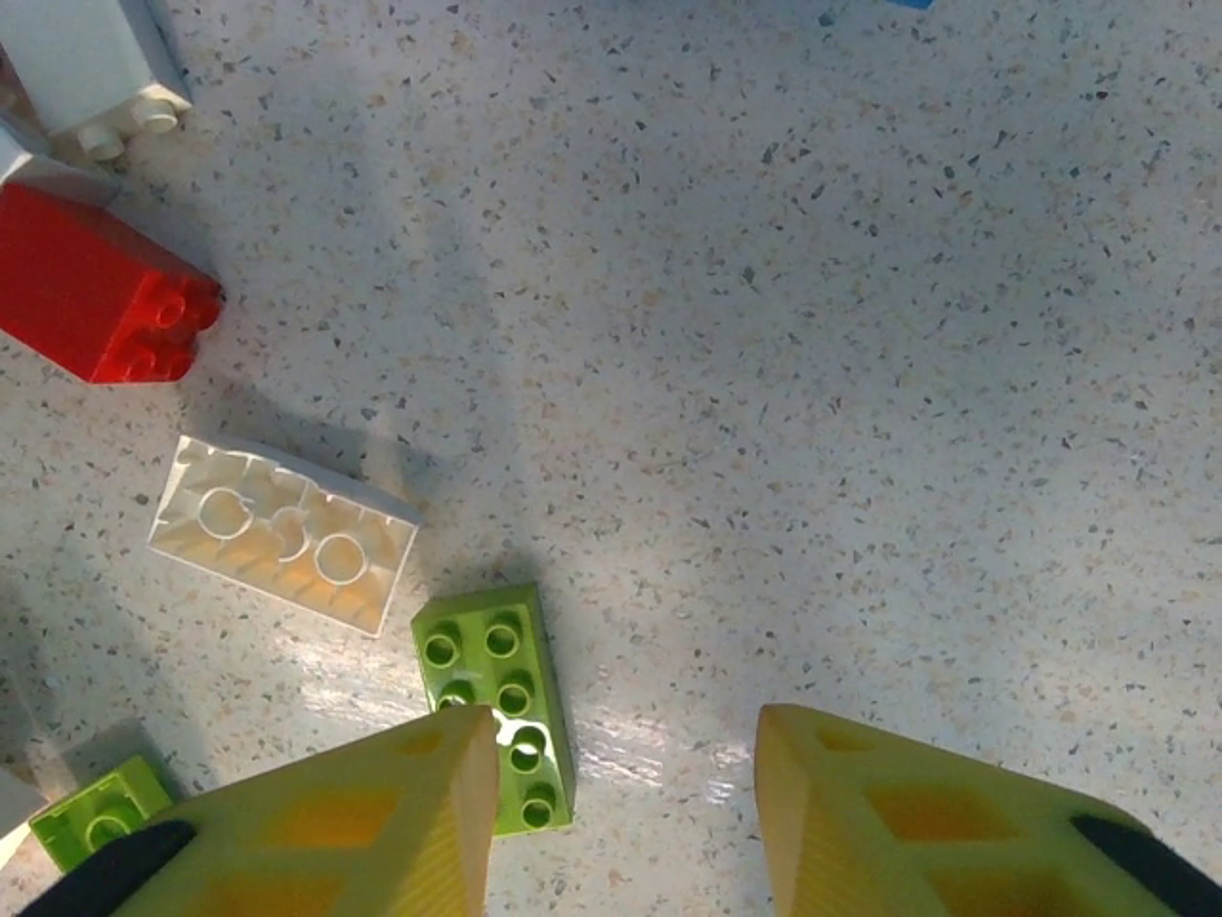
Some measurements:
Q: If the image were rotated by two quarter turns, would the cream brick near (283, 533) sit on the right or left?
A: Right
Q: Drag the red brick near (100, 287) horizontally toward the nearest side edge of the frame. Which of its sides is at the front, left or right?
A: Left
